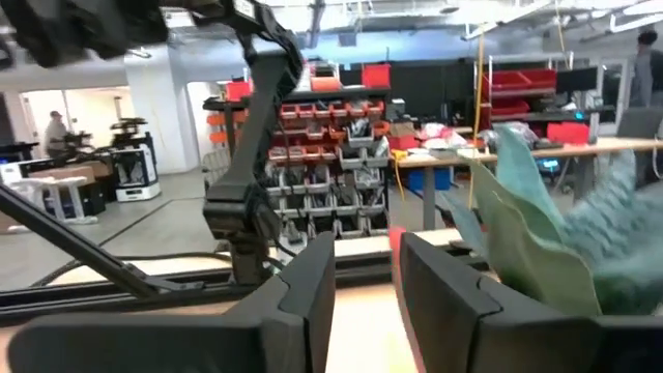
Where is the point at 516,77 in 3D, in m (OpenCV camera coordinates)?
(2.304, -1.393, 4.150)

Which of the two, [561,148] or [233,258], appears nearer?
[233,258]

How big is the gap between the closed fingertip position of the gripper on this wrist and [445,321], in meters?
0.04

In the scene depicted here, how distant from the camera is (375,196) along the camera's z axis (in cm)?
210.6

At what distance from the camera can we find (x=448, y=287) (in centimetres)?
6.9

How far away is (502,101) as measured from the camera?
13.813ft

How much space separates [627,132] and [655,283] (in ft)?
10.58

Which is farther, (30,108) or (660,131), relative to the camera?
(30,108)

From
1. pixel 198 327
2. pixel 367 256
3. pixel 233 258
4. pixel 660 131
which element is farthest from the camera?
pixel 660 131

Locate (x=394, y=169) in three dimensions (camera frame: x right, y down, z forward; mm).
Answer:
(396, -121, 2160)

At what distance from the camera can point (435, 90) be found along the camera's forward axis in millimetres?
4484

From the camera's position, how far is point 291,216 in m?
2.07

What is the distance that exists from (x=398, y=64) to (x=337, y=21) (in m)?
1.05

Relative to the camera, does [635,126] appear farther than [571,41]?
No

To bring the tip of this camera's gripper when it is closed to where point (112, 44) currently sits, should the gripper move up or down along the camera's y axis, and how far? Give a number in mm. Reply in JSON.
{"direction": "up", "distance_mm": 93}

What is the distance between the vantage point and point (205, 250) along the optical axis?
279.2 centimetres

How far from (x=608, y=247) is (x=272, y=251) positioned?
420 millimetres

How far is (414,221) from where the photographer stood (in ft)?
9.59

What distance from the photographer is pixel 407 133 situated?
2.40 metres

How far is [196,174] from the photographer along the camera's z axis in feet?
17.50

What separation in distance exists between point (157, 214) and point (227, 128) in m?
2.31

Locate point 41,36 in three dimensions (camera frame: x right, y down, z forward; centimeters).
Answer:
(-17.2, -8.9, 19.5)

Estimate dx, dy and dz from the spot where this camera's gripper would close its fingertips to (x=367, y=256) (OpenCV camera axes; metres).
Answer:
(0.044, 0.090, 0.420)

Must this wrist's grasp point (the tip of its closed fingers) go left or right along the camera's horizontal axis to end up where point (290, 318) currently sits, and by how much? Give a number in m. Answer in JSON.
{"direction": "left", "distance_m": 0.017}

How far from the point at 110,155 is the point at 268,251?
17.078ft

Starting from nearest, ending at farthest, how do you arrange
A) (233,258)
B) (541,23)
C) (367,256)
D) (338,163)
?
(233,258) < (367,256) < (338,163) < (541,23)

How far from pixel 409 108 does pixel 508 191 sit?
454.8 centimetres
